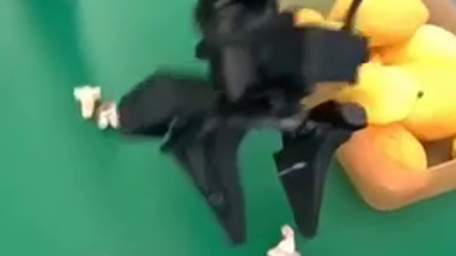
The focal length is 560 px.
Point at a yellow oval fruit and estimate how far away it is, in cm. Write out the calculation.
Location: (444, 108)
Endpoints: (438, 138), (444, 69)
Size in the image = √((444 - 438)² + (138 - 69)²) = 69 px
Physical size ≈ 6.2 cm
Distance = focal length × physical size / size in the image = 560 × 6.2 / 69 = 50.3 cm
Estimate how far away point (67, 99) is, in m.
0.539
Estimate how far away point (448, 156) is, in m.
0.524
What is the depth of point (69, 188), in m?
0.479
